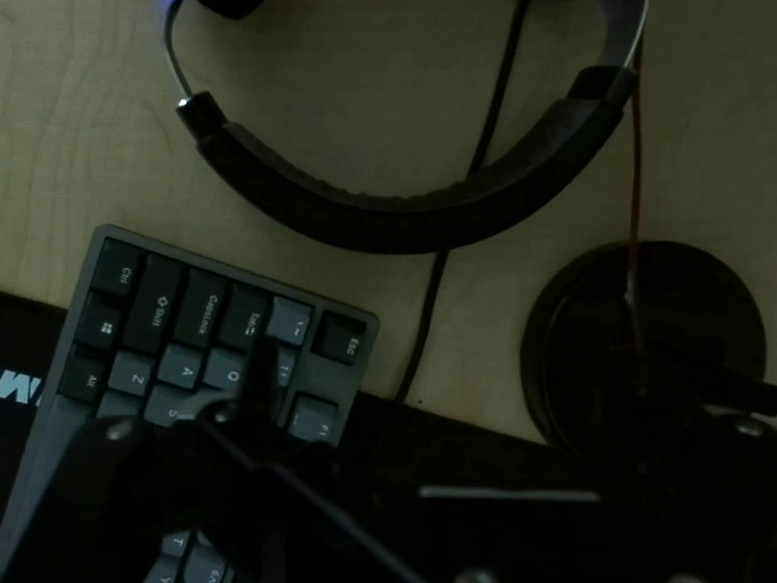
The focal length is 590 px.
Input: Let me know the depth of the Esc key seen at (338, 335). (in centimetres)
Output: 26.1 cm
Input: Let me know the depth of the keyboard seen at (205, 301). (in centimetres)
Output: 25.2 cm
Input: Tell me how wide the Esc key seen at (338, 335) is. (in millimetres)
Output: 20 mm
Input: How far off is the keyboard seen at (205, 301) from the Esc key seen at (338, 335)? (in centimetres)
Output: 5.9 cm
